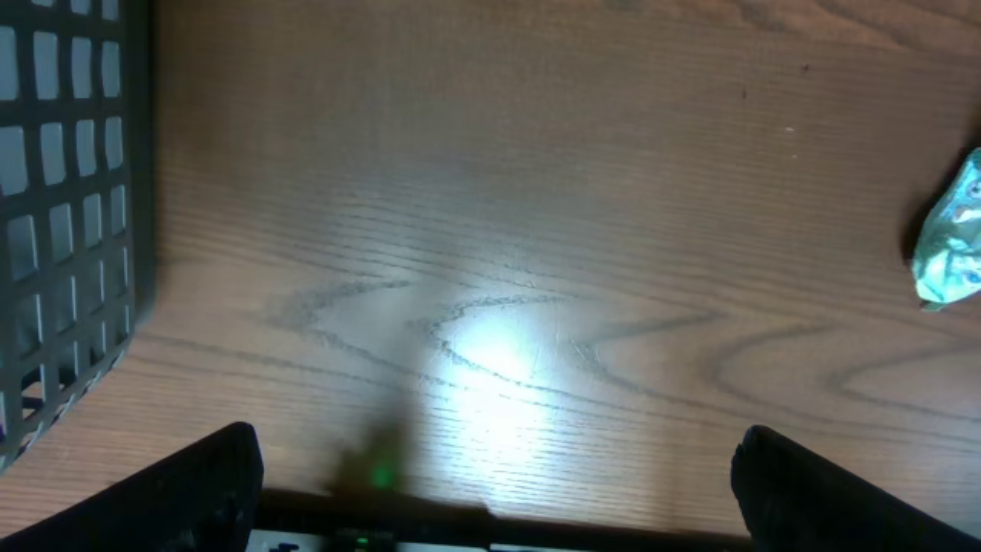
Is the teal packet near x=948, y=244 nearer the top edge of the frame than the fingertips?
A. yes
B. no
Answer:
A. yes
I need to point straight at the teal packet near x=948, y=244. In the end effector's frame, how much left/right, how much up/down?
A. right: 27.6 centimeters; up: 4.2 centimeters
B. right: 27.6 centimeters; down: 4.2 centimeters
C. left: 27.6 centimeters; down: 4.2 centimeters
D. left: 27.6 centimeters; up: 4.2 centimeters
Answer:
B. right: 27.6 centimeters; down: 4.2 centimeters
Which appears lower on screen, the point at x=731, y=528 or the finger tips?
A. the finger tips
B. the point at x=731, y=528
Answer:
B. the point at x=731, y=528
